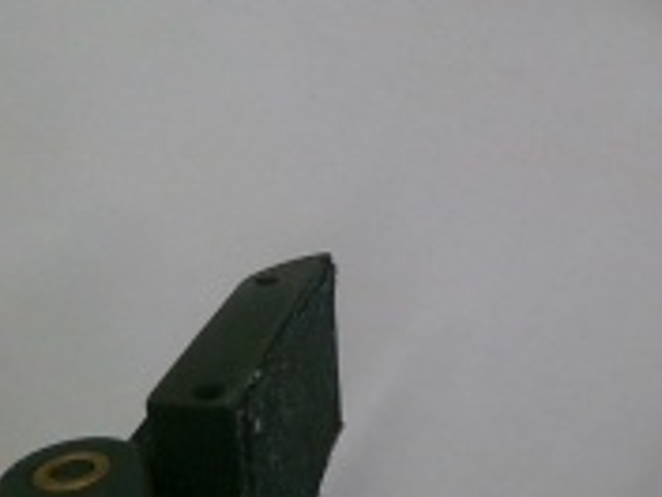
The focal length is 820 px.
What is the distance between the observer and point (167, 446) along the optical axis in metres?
0.076

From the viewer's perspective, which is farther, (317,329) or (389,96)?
(389,96)

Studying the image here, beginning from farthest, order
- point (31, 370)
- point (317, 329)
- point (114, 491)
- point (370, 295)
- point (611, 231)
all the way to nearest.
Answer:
1. point (611, 231)
2. point (370, 295)
3. point (31, 370)
4. point (317, 329)
5. point (114, 491)

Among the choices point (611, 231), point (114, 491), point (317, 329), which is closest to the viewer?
point (114, 491)

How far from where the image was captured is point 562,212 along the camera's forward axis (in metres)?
0.211

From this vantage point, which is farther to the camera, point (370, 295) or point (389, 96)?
point (389, 96)

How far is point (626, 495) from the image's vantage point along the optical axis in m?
0.174

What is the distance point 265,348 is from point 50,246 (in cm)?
10.3

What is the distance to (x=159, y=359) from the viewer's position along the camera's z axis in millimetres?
167

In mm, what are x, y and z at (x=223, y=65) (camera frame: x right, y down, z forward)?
(-25, -44, 208)

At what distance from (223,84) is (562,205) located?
90mm

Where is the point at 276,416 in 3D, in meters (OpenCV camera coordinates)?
(-0.005, 0.017, 0.084)

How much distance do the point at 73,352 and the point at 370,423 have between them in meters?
0.059

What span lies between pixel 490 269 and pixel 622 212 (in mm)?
48

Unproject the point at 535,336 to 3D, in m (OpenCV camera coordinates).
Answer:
(0.049, 0.021, 0.190)

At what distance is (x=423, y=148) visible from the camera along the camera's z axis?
210 mm

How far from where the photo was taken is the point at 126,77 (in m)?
0.200

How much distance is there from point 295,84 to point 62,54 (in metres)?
0.052

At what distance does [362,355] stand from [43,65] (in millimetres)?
95

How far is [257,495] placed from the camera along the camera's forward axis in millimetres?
76

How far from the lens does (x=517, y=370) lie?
184mm

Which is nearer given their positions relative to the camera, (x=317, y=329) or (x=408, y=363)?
(x=317, y=329)

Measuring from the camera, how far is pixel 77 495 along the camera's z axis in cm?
7.1
